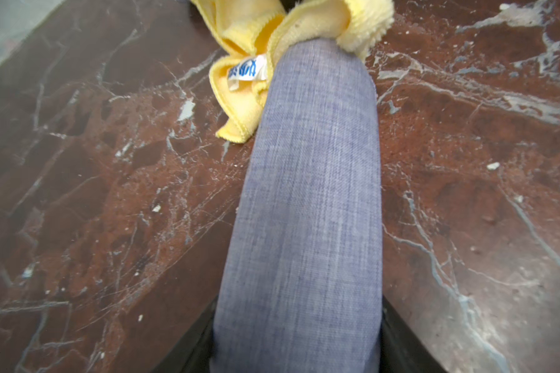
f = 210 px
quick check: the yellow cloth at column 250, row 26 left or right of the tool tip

Left.

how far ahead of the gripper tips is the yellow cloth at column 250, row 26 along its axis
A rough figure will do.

That'd be 117 mm.

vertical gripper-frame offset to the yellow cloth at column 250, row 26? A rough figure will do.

115 mm up in the tool frame.

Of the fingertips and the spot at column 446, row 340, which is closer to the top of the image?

The fingertips are nearer the top of the image than the spot at column 446, row 340.

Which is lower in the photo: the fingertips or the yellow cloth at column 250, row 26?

In the photo, the fingertips appear lower than the yellow cloth at column 250, row 26.

